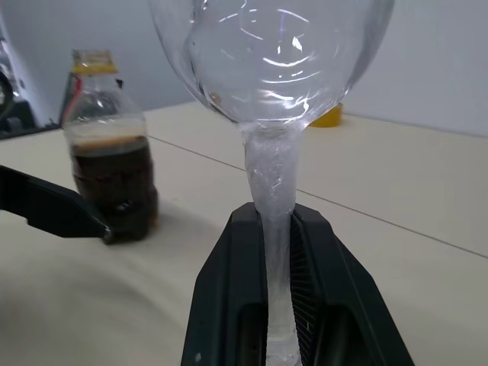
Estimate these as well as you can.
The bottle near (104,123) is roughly 2.5in across.
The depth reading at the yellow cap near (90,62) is 9.6in.
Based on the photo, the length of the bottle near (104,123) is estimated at 6.7in.
